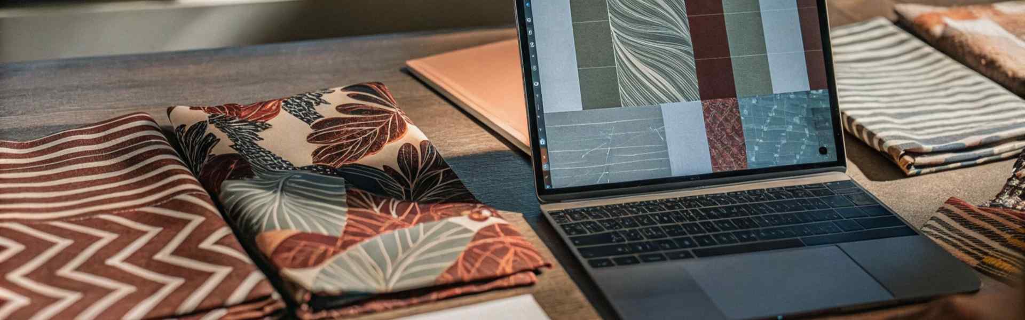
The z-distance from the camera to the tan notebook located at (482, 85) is 134.2 cm.
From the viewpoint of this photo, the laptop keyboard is 101.3 cm away.
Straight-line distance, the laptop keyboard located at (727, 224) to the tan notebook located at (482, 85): 40.9 cm.
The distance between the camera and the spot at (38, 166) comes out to 105.5 cm.
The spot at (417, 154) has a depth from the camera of 111.4 cm.
